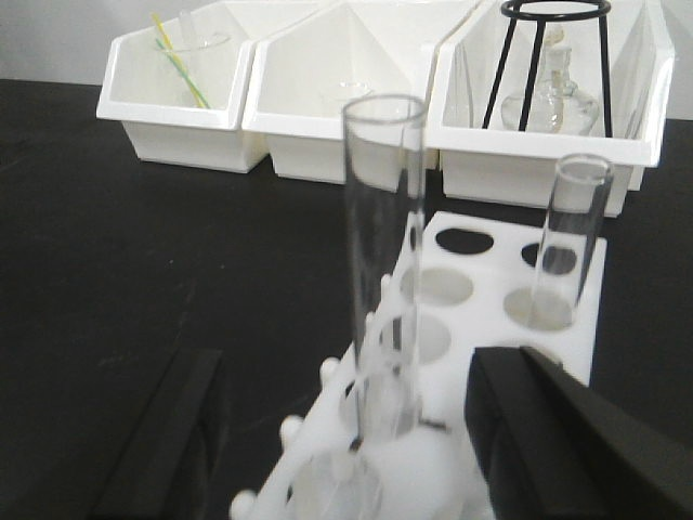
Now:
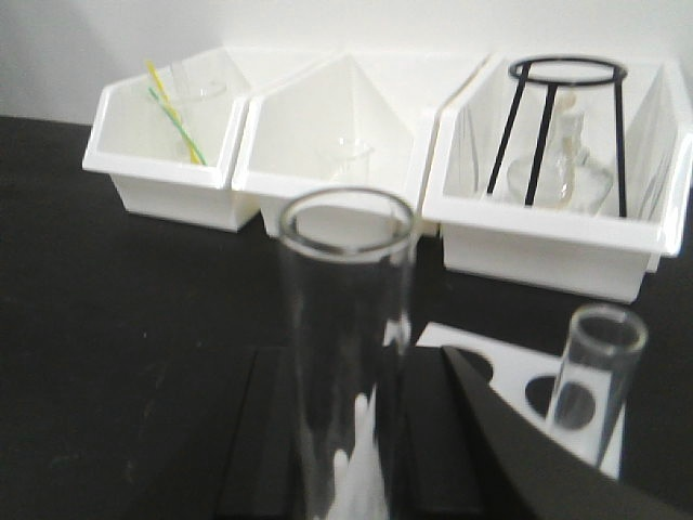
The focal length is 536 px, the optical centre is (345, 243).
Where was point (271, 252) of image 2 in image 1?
[281, 189]
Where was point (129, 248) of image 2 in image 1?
[146, 191]
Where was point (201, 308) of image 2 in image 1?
[221, 237]
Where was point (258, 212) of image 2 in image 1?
[266, 155]
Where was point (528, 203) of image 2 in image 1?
[521, 129]
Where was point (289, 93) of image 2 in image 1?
[292, 38]
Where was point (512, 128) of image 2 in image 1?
[505, 63]
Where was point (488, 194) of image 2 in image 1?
[484, 128]
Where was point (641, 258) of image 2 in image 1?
[625, 172]
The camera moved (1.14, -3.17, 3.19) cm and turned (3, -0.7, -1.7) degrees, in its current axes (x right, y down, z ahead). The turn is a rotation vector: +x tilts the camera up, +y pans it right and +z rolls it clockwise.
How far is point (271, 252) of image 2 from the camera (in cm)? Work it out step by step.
Match in image 1: (281, 189)
Lens distortion: small
Without the rotation = (281, 189) rotated by (-3, 0.7, 1.7) degrees = (289, 216)
Shift in y = 216 - 252 = -36 px
Pixels from centre = 216 - 243 = -27 px
Depth = (focal length · move down - pixels from centre · move ahead) / shift = (536 · (-3.17) - (-27) · 3.19) / (-36) = (-1699.12 - (-86.13)) / (-36) = -1612.99 / (-36) = 44.8 cm
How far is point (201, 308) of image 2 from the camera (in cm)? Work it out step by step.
Match in image 1: (221, 237)
Lens distortion: small
Without the rotation = (221, 237) rotated by (-3, 0.7, 1.7) degrees = (228, 261)
Shift in y = 261 - 308 = -47 px
Pixels from centre = 261 - 243 = 18 px
Depth = (focal length · move down - pixels from centre · move ahead) / shift = (536 · (-3.17) - 18 · 3.19) / (-47) = (-1699.12 - 57.42) / (-47) = -1756.54 / (-47) = 37.4 cm
